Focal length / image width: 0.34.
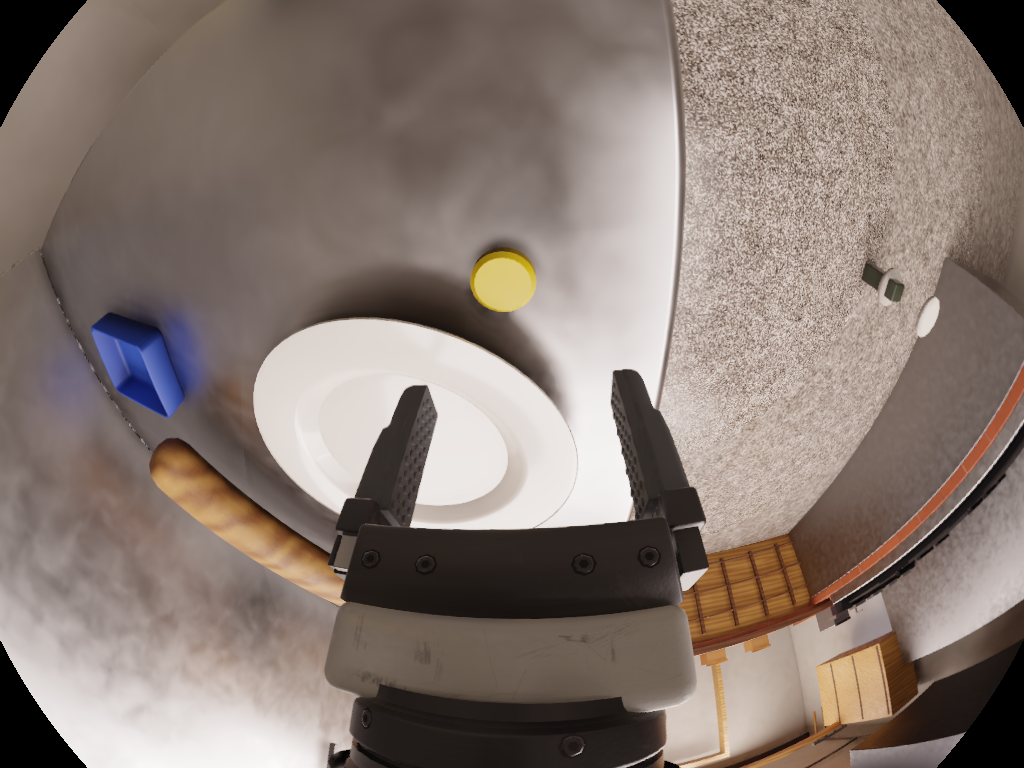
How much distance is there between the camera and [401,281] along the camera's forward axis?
191mm

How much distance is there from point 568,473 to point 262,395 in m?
0.251

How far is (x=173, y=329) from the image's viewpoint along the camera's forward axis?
0.211m

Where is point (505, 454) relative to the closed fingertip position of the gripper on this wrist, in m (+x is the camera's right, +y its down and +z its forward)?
(-0.008, 0.054, 0.146)

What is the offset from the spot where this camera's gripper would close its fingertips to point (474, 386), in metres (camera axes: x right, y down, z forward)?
(-0.026, -0.002, 0.082)

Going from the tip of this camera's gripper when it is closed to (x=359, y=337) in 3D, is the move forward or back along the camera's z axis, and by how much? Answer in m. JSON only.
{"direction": "forward", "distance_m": 0.059}

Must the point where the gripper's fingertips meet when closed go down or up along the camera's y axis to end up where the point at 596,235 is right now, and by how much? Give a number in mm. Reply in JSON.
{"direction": "up", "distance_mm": 83}

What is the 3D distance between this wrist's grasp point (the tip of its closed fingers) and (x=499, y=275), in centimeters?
7.7

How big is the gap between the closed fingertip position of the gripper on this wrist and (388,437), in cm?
5.1

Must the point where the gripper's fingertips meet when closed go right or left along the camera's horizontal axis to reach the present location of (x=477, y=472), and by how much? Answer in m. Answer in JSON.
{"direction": "left", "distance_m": 0.033}

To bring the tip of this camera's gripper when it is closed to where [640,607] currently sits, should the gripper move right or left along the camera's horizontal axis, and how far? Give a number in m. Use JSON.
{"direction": "right", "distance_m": 0.020}

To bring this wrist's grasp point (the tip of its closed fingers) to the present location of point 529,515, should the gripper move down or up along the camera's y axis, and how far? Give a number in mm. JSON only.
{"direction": "down", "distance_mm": 119}

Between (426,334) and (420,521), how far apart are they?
233 mm

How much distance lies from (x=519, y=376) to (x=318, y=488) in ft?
0.832

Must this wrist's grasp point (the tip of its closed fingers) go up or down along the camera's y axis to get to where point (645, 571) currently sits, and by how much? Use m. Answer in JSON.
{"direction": "down", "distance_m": 0.032}

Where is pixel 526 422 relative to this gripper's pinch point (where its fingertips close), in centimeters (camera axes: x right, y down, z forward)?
(0.7, 2.2, 9.9)

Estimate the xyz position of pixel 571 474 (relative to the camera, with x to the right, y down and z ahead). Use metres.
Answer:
(0.046, 0.071, 0.260)

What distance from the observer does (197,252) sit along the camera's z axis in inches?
6.63

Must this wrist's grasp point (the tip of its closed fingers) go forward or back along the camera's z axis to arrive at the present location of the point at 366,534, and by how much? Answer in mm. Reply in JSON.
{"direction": "back", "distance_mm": 62}

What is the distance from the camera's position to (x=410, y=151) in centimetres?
14.3
